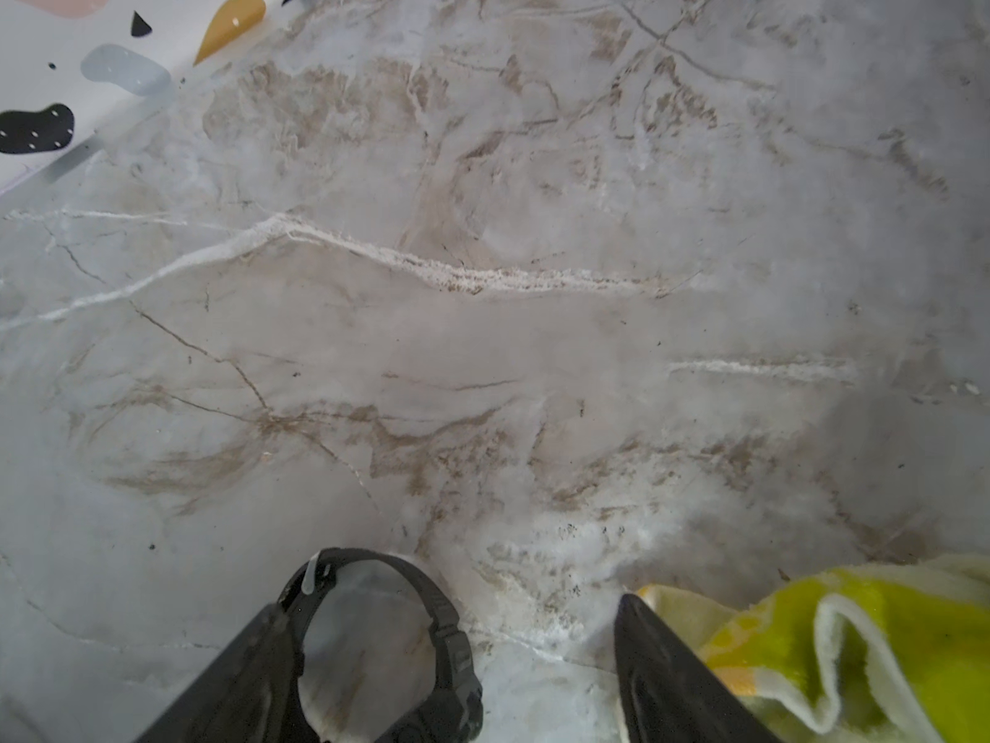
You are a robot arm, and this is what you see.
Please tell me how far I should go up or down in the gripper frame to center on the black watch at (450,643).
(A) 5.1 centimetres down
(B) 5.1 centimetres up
A
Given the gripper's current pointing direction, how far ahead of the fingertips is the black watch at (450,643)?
2.8 centimetres
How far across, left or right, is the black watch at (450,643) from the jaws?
0.3 centimetres to the right
